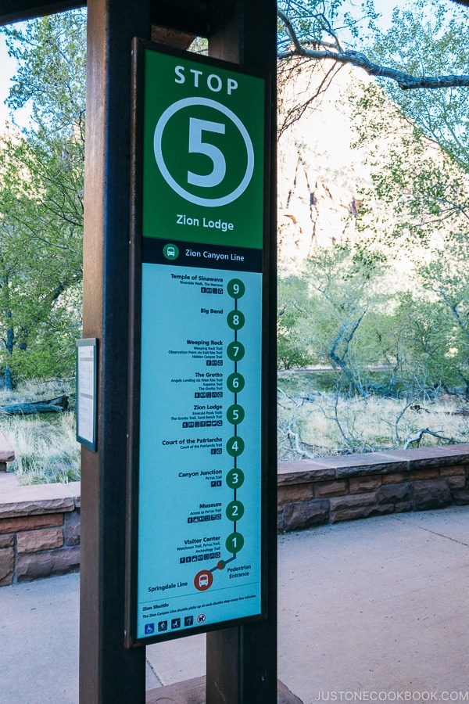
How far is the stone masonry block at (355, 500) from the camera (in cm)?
416.8
